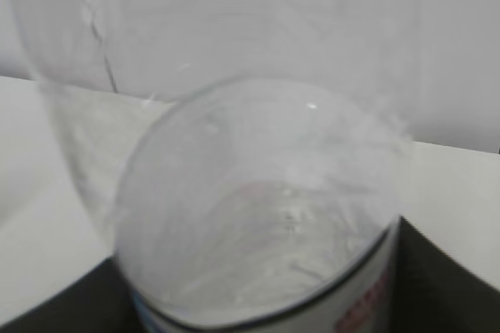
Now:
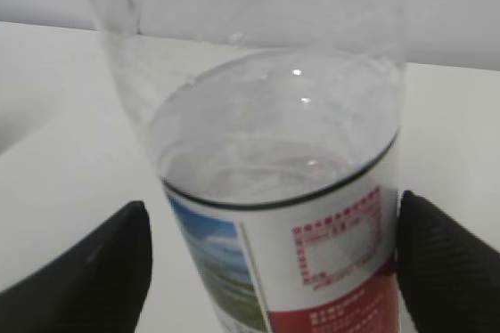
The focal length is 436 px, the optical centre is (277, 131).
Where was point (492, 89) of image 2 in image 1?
[460, 170]
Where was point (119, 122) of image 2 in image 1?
[94, 198]
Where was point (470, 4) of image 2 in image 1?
[437, 87]
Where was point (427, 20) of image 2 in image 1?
[397, 99]
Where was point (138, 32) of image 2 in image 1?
[116, 92]
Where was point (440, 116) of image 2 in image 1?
[411, 200]
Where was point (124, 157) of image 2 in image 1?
[97, 241]
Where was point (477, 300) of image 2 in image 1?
on the gripper
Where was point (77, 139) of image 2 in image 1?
[51, 218]
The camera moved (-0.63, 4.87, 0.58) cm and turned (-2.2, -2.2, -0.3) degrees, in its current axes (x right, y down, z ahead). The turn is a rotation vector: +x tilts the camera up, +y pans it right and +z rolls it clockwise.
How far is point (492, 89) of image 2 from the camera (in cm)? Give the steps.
Match in image 1: (460, 170)
Lens distortion: small
Corrected for the turn = (460, 170) rotated by (2.2, 2.2, 0.3) degrees = (479, 155)
Shift in y = 155 − 89 = 66 px
Pixels from centre = 155 − 131 = 24 px
Depth = (focal length × move down − pixels from centre × move ahead) ÷ shift = (436 × 4.87 − 24 × 0.58) ÷ 66 = (2123.32 − 13.92) ÷ 66 = 2109.4 ÷ 66 = 32.0 cm
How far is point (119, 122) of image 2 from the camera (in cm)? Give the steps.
Match in image 1: (94, 198)
Lens distortion: small
Corrected for the turn = (94, 198) rotated by (2.2, 2.2, 0.3) degrees = (114, 179)
Shift in y = 179 − 122 = 57 px
Pixels from centre = 179 − 131 = 48 px
Depth = (focal length × move down − pixels from centre × move ahead) ÷ shift = (436 × 4.87 − 48 × 0.58) ÷ 57 = (2123.32 − 27.84) ÷ 57 = 2095.48 ÷ 57 = 36.8 cm
